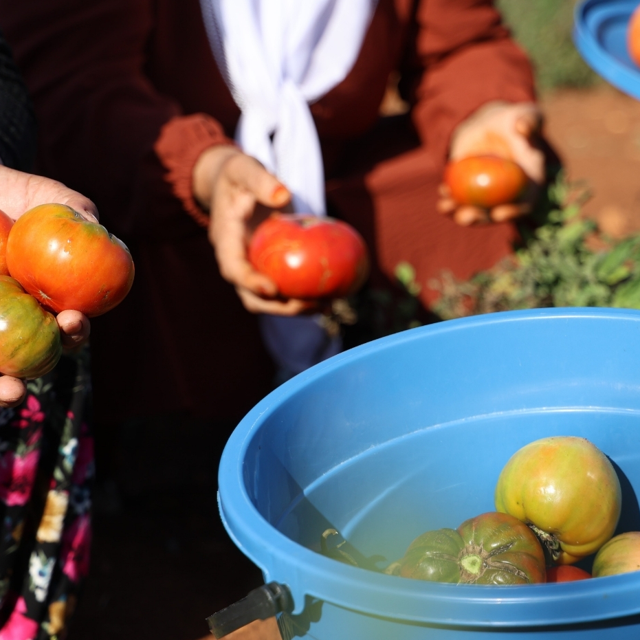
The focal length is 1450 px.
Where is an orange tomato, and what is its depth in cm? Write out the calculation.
Pixel: (69, 260)
Edge pixels: (12, 227), (127, 294)
Span in pixels = sqrt((127 - 12)**2 + (294 - 227)**2) = 133 px
Actual span ~ 7.8 cm
Distance = focal length * actual span / span in pixels = 1450 * 7.8 / 133 = 85.0 cm
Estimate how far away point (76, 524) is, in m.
1.05
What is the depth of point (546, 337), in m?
0.90
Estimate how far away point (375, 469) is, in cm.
90.2
